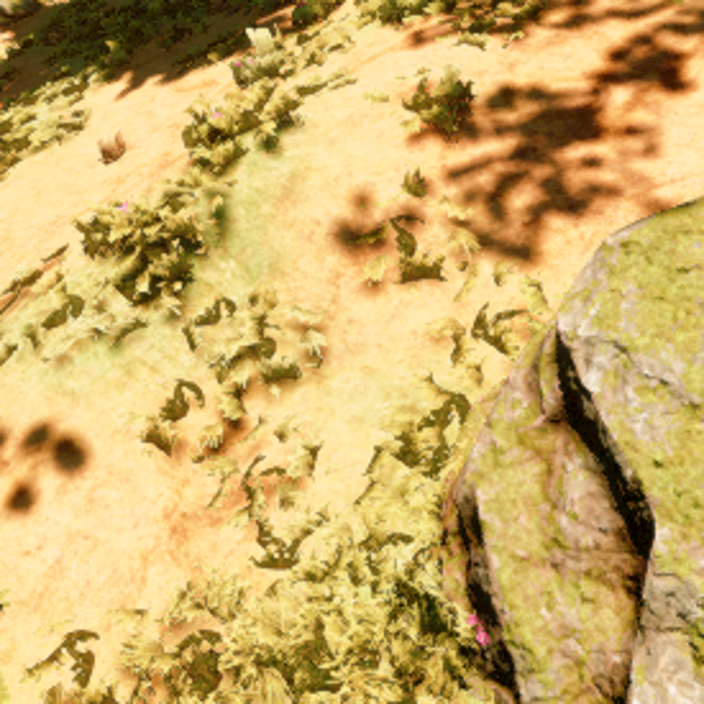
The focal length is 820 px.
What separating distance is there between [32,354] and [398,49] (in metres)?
3.94

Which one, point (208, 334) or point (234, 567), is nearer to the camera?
point (234, 567)

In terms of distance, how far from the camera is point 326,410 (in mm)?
5135

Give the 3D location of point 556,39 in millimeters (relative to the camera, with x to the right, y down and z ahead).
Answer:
(1574, -2490, 6537)

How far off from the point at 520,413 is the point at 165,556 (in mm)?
2237

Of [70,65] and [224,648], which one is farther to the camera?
[70,65]

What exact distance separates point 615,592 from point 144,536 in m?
2.66

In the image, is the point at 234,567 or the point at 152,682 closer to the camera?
the point at 152,682

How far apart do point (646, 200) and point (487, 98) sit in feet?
4.88

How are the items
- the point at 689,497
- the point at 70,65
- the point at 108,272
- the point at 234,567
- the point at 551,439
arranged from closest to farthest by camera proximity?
1. the point at 689,497
2. the point at 551,439
3. the point at 234,567
4. the point at 108,272
5. the point at 70,65

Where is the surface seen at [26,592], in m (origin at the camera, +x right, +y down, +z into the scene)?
(-1.96, 1.42, 4.83)

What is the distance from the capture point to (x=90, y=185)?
7810 millimetres

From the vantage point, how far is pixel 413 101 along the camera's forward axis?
604 centimetres

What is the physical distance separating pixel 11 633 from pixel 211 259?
266 centimetres

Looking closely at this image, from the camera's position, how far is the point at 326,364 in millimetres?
5340

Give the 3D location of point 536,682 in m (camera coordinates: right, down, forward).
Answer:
(0.69, 1.27, 3.50)

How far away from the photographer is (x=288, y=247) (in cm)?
559

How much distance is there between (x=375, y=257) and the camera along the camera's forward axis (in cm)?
554

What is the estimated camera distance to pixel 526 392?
3915 mm

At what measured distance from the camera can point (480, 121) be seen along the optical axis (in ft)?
19.7

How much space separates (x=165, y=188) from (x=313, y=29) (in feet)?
11.0

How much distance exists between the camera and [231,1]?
10245 millimetres

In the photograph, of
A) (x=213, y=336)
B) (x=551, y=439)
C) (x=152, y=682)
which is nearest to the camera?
(x=551, y=439)
